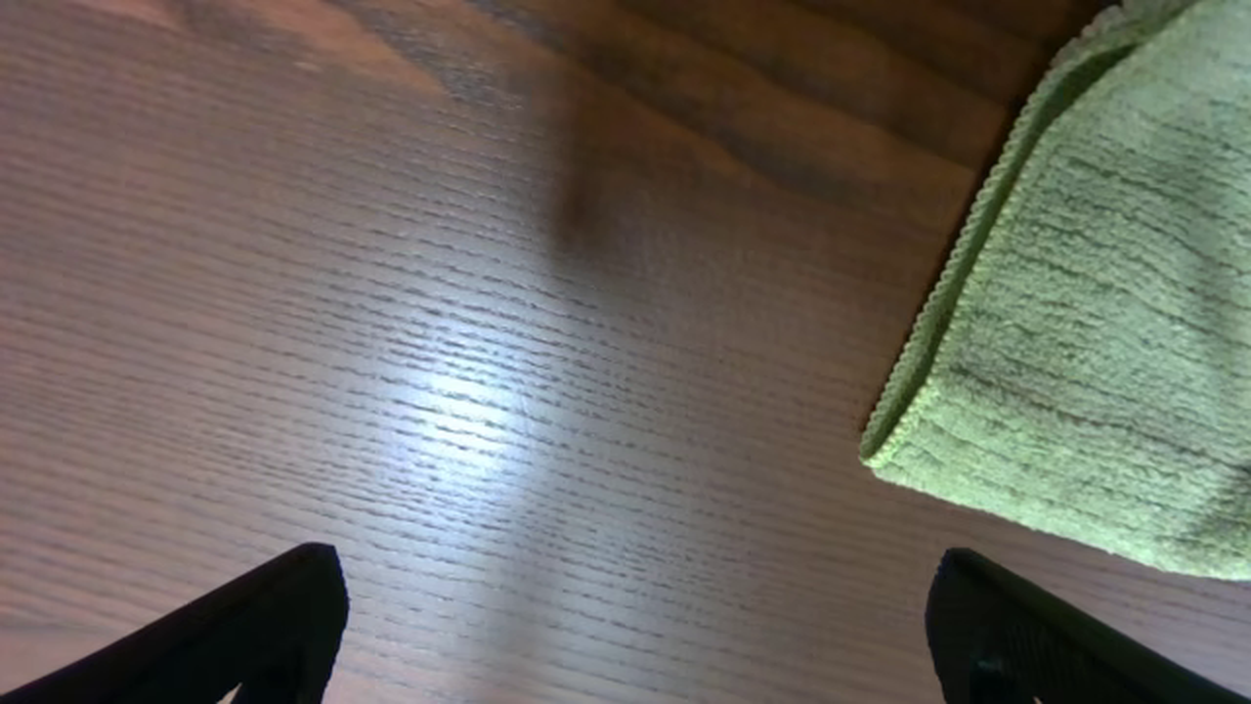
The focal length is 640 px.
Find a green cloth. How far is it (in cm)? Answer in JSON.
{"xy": [1062, 419], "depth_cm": 15.2}
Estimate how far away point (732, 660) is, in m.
0.197
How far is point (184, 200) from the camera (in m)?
0.153
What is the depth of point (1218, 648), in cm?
19.3
